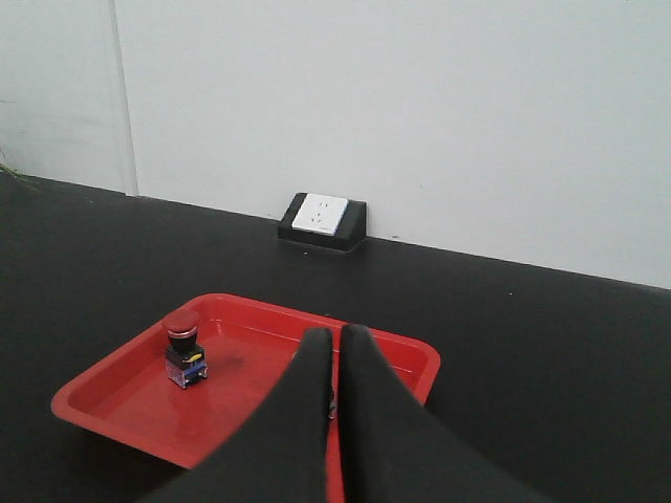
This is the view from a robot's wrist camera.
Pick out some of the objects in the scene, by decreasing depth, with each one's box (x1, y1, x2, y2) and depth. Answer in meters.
1. black power outlet box: [278, 193, 367, 252]; 0.925 m
2. red plastic tray: [51, 293, 440, 503]; 0.541 m

